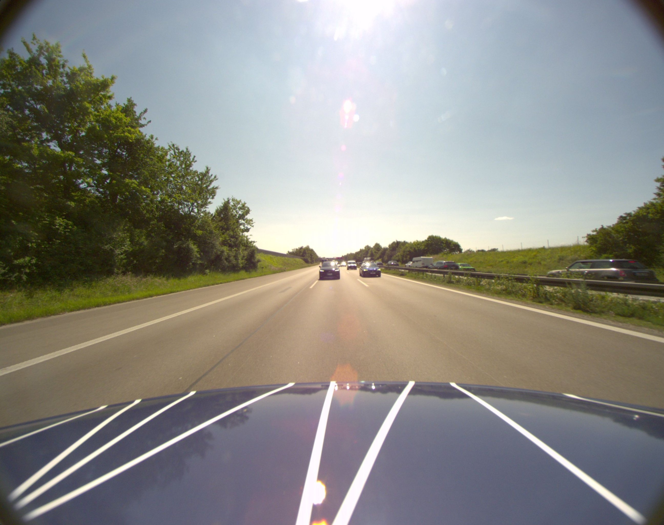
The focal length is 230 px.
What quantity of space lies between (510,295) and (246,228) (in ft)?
126

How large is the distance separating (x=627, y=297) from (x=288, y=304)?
10.3 meters

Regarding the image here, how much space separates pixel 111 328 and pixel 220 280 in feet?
51.6

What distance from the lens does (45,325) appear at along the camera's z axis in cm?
730

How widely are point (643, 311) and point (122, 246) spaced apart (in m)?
24.3

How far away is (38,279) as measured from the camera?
11.2 meters

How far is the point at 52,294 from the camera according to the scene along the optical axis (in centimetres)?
1114

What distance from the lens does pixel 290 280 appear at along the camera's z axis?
21994 mm

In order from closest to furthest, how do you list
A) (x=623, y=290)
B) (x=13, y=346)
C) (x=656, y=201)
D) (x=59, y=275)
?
(x=13, y=346) < (x=623, y=290) < (x=59, y=275) < (x=656, y=201)

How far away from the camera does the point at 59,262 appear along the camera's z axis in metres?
12.0

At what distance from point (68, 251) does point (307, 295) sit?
12667mm

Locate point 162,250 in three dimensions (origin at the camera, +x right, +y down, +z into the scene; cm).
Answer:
(-1484, -131, 2029)

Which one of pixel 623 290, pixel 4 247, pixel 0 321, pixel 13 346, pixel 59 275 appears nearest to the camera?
pixel 13 346

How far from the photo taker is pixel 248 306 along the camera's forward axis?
9268 mm

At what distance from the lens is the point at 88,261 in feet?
43.9

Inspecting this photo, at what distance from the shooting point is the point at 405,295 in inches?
430

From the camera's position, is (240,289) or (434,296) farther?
(240,289)

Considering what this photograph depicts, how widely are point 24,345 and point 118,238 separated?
39.7 ft

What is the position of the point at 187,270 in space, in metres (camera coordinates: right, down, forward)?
(-14.36, 0.54, 22.90)

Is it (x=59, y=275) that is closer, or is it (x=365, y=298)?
(x=365, y=298)

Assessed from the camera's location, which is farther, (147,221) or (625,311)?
(147,221)

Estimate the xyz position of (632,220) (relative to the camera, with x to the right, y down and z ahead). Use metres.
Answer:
(30.65, -4.57, 23.85)

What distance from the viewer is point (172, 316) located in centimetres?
794
